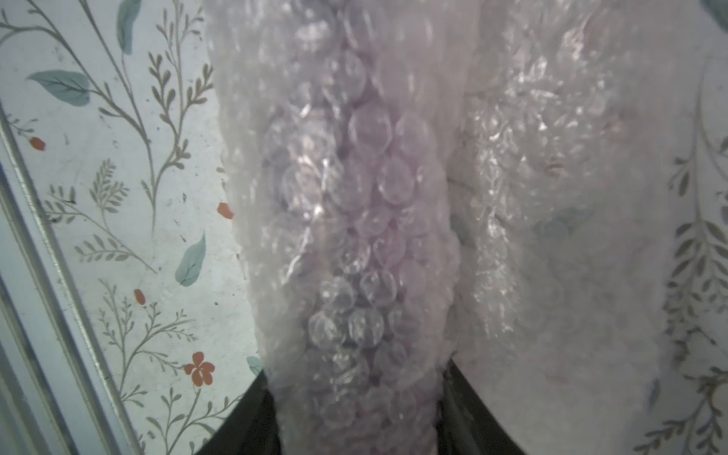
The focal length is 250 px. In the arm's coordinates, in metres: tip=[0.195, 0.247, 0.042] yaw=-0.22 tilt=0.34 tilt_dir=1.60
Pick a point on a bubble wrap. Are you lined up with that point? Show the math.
Bubble wrap: pixel (559, 192)
Spot straight below the gripper: (368, 322)
Offset right in the image ≈ 0.081 m
Offset up in the image ≈ 0.061 m
Image right, in the arm's axes = (cos(yaw), sin(yaw)) = (cos(-0.22), sin(-0.22)) = (0.976, -0.218)
Image up, in the arm's axes = (-sin(yaw), cos(yaw)) = (0.218, 0.976)
Move = offset right × image right + offset up × image up = 0.081 × (0.976, -0.218) + 0.061 × (0.218, 0.976) = (0.092, 0.042) m
New position = tip + move = (0.195, 0.247) + (0.092, 0.042) = (0.287, 0.289) m
Length of the move = √(0.092² + 0.042²) = 0.101 m
Lined up (within 0.02 m)? 0.101 ≥ 0.02, so no
